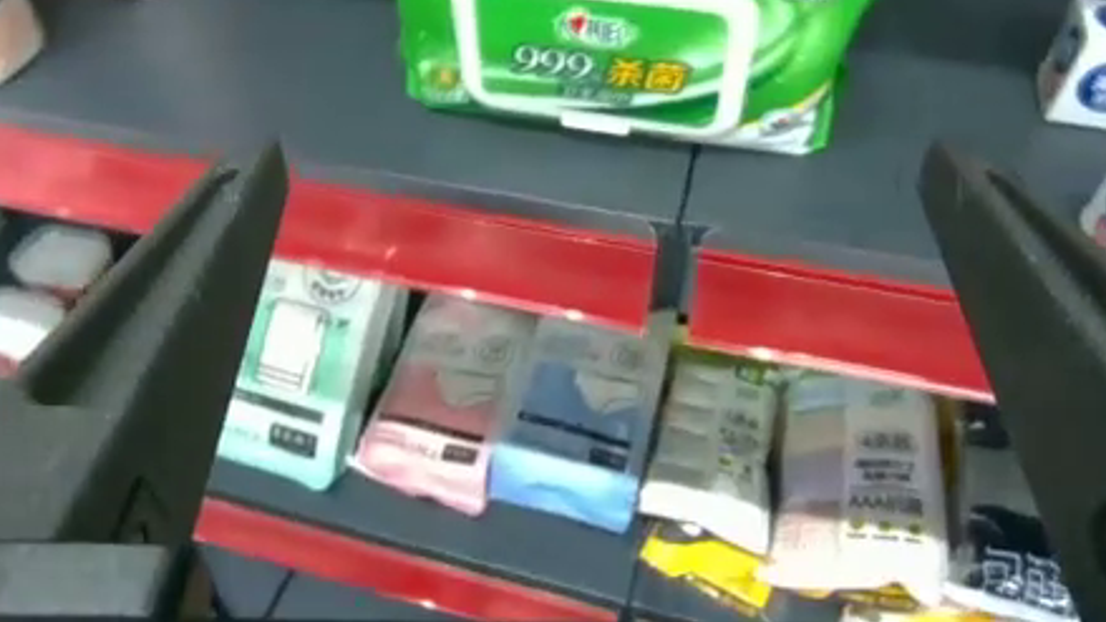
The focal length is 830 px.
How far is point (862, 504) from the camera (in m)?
0.590
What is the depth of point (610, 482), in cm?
63.9
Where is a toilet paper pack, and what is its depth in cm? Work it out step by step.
Location: (578, 424)
Edge pixels: (512, 394), (652, 425)
Size in pixels = √((652 - 512)² + (425 - 394)²) = 143 px
True size ≈ 11.6 cm
Distance from the camera = focal length · true size / size in pixels = 830 · 11.6 / 143 = 67.3 cm
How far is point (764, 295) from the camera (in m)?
0.316
